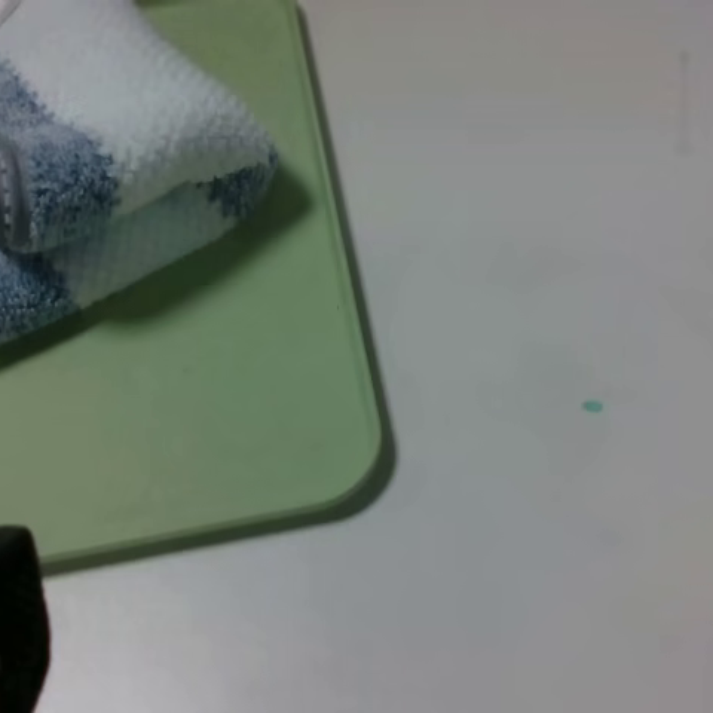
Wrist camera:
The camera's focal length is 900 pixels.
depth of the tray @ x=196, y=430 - 40 centimetres
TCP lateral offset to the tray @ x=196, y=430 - left: 8 centimetres
